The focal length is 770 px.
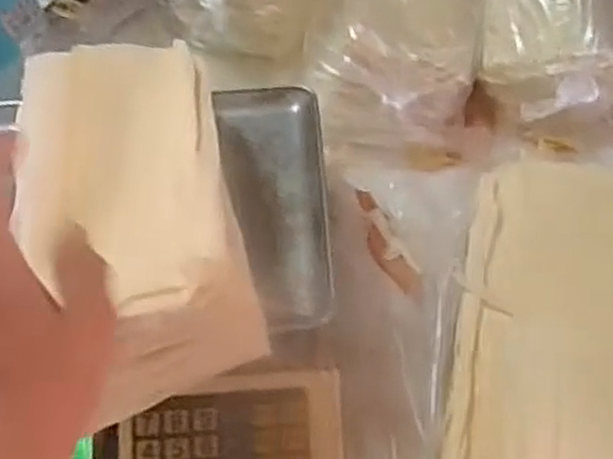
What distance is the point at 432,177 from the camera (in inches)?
26.65

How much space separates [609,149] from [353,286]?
0.929 feet

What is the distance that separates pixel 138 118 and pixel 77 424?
0.245m

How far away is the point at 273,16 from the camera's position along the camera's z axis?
77.0 cm

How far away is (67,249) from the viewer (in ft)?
1.128

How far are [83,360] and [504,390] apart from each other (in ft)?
1.033

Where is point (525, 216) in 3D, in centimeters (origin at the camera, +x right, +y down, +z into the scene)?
(18.3, -1.1, 62.9)

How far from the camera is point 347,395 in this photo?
1.779ft

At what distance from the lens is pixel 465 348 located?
1.825 feet

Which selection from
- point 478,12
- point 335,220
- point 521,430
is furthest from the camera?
point 478,12

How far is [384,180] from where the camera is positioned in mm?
674

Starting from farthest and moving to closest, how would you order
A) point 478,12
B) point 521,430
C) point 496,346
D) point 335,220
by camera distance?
point 478,12, point 335,220, point 496,346, point 521,430

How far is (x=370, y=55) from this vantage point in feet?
2.215

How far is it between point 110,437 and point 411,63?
15.41 inches

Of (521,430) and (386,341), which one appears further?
(386,341)

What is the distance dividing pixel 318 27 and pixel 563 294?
1.116ft

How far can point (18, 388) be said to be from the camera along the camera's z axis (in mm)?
280

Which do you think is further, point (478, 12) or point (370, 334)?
point (478, 12)

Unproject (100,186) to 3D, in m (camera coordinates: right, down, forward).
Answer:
(-0.118, -0.026, 0.452)

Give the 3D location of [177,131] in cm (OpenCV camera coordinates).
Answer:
(-8.0, -6.2, 48.3)

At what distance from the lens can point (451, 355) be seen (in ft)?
1.824

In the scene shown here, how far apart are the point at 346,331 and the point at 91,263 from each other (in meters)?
0.276

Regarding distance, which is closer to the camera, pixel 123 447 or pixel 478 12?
pixel 123 447
